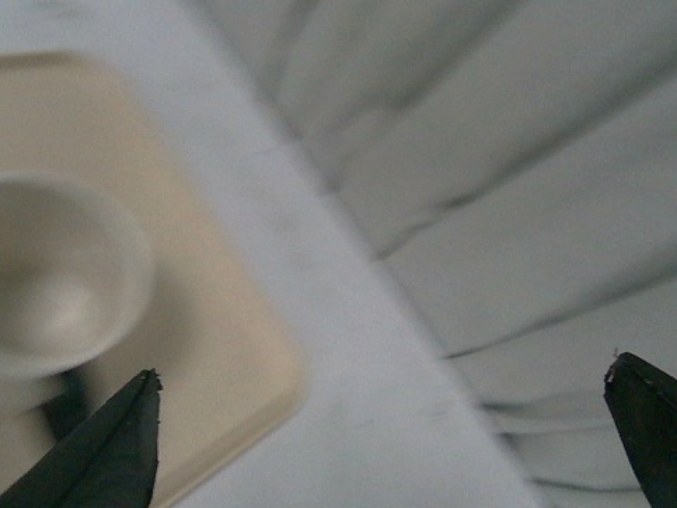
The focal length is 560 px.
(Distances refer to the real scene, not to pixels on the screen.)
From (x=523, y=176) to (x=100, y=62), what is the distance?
0.32 metres

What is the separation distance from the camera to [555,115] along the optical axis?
12.37 inches

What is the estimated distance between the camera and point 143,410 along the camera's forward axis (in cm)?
8.9

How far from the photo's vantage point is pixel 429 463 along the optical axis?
42.0 centimetres

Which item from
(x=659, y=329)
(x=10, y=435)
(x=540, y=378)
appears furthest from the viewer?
(x=540, y=378)

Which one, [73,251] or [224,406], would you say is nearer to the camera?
[73,251]

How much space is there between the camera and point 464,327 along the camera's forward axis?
43.5cm

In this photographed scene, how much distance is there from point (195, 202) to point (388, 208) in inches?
5.80

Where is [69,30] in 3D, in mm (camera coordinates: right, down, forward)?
(-208, -173, 418)

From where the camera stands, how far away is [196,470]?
12.43 inches

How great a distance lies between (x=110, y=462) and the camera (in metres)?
0.08

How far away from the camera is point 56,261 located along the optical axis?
29.9cm

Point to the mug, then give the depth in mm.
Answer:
[23, 272], 297 mm

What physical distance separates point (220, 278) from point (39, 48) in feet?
0.70

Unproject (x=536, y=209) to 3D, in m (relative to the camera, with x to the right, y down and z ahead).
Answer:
(0.120, -0.027, 0.344)

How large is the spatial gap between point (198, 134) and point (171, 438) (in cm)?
24.1

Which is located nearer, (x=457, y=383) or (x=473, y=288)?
(x=473, y=288)

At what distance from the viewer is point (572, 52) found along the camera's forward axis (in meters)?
0.29
